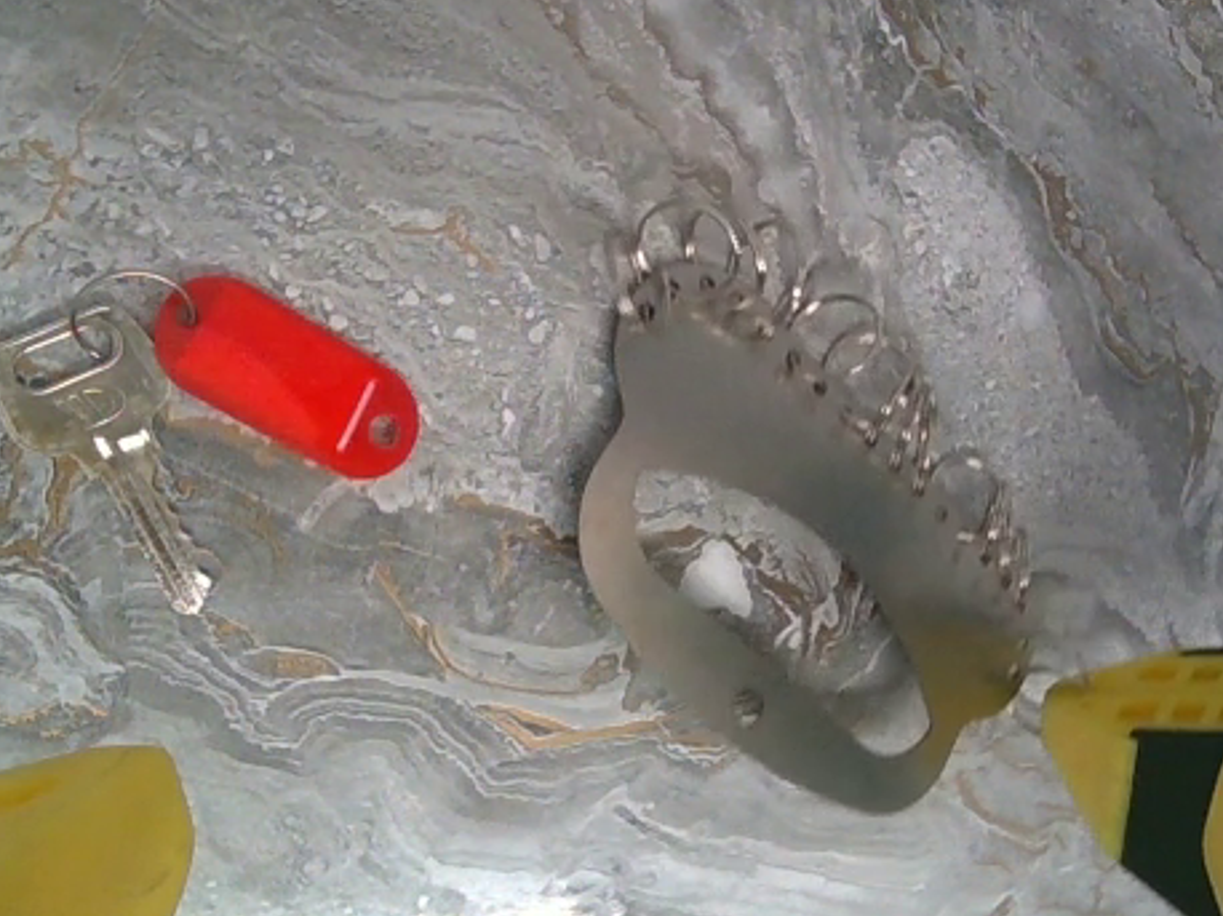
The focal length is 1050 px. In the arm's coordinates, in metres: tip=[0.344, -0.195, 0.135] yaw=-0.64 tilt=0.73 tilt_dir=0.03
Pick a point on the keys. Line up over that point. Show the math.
Keys: at (287, 377)
Spot straight below the gripper: (322, 593)
Gap right in the image ≈ -0.008 m
Gap up in the image ≈ 0.039 m
Image right, in the arm's axes = (cos(yaw), sin(yaw)) = (cos(-0.64), sin(-0.64)) = (0.802, -0.597)
Image up, in the arm's axes = (-sin(yaw), cos(yaw)) = (0.597, 0.802)
Move = gap right × image right + gap up × image up = -0.008 × (0.802, -0.597) + 0.039 × (0.597, 0.802) = (0.017, 0.036) m
Target = tip + move = (0.344, -0.195) + (0.017, 0.036) = (0.361, -0.159) m
Length of the move = √(0.017² + 0.036²) = 0.040 m
Lined up already (within 0.02 m)? 0.040 ≥ 0.02, so no
